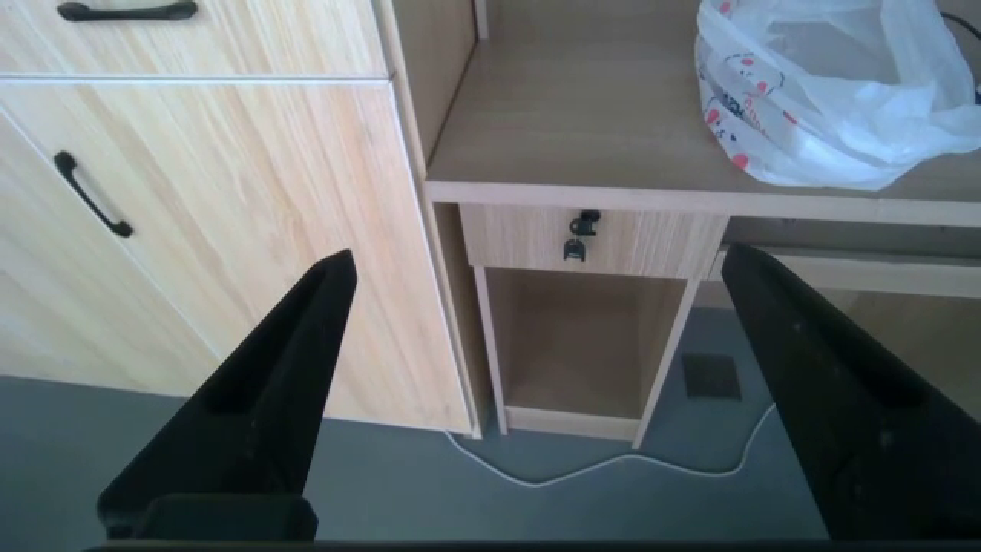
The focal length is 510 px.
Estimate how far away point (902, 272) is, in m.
0.565
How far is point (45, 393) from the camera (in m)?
1.093
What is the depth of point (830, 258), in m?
0.562
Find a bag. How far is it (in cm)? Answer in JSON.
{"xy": [836, 82], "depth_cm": 40.8}
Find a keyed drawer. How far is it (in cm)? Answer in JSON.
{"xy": [659, 244], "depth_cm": 56.4}
